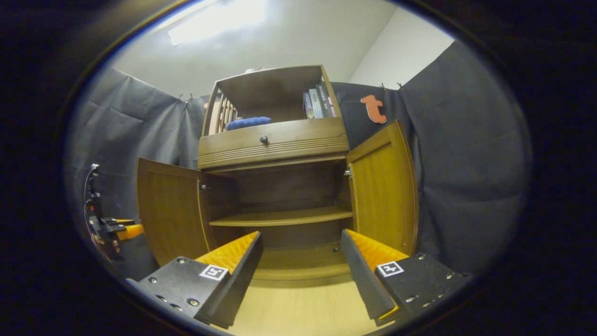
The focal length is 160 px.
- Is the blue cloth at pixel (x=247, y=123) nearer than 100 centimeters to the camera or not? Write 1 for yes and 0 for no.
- 1
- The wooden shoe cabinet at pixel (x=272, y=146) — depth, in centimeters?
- 48.5 centimeters.
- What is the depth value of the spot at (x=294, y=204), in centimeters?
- It's roughly 79.7 centimeters from the lens.
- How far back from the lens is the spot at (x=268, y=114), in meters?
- 0.913 meters from the camera.
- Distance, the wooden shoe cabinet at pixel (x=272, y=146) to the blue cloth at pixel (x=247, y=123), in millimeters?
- roughly 161 millimeters
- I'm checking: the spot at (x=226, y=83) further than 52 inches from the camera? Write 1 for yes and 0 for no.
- 0
